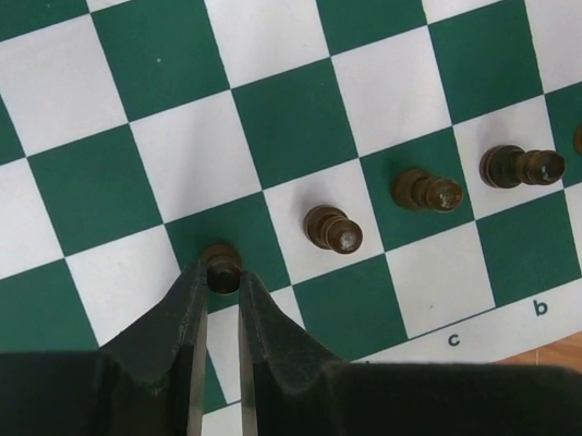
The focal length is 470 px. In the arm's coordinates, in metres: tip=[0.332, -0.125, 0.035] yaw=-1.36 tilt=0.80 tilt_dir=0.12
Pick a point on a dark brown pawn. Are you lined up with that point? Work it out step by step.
Dark brown pawn: pixel (334, 232)
Going straight down, the gripper lands at: (217, 268)
Offset right in the image: about 0.034 m
Offset up in the image: about 0.015 m
Image right, in the arm's axes = (cos(yaw), sin(yaw)) = (cos(-1.36), sin(-1.36)) = (0.209, -0.978)
Image up, in the arm's axes = (-sin(yaw), cos(yaw)) = (0.978, 0.209)
Move = offset right * image right + offset up * image up = 0.034 * (0.209, -0.978) + 0.015 * (0.978, 0.209) = (0.022, -0.030) m
Target = tip + move = (0.332, -0.125) + (0.022, -0.030) = (0.354, -0.155) m
Length of the move = sqrt(0.022^2 + (-0.030)^2) = 0.037 m
Lined up (within 0.02 m)? 0.037 >= 0.02, so no
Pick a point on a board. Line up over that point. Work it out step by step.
Board: pixel (48, 119)
Going straight down, the gripper lands at: (217, 268)
Offset right in the image: about -0.060 m
Offset up in the image: about 0.051 m
Image right, in the arm's axes = (cos(yaw), sin(yaw)) = (cos(-1.36), sin(-1.36)) = (0.209, -0.978)
Image up, in the arm's axes = (-sin(yaw), cos(yaw)) = (0.978, 0.209)
Move = offset right * image right + offset up * image up = -0.060 * (0.209, -0.978) + 0.051 * (0.978, 0.209) = (0.037, 0.069) m
Target = tip + move = (0.332, -0.125) + (0.037, 0.069) = (0.369, -0.056) m
Length of the move = sqrt(0.037^2 + 0.069^2) = 0.078 m
Lined up to begin with (within 0.02 m)? 0.078 >= 0.02, so no
